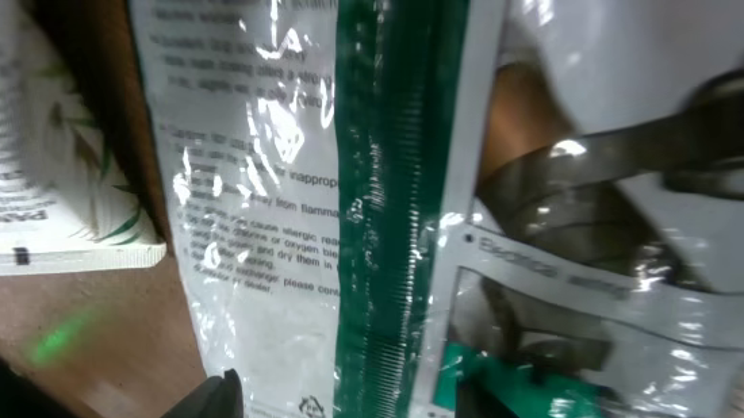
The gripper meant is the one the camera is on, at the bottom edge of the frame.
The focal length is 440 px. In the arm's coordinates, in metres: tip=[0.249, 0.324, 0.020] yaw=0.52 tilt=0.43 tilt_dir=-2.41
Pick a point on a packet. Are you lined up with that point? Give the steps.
Packet: pixel (372, 282)
Spot straight below the gripper: (375, 334)
Gap right in the picture ~ -0.002 m
Gap up in the picture ~ 0.016 m
Picture right, in the arm's axes = (cos(yaw), sin(yaw)) = (cos(0.52), sin(0.52)) = (0.868, 0.497)
Picture up, in the arm's axes = (-sin(yaw), cos(yaw)) = (-0.497, 0.868)
Move = gap right * picture right + gap up * picture up = -0.002 * (0.868, 0.497) + 0.016 * (-0.497, 0.868) = (-0.010, 0.013) m
Target = tip + move = (0.249, 0.324) + (-0.010, 0.013) = (0.239, 0.337) m
Length of the move = sqrt((-0.010)**2 + 0.013**2) = 0.016 m
Lined up (within 0.02 m)? 0.016 < 0.02, so yes
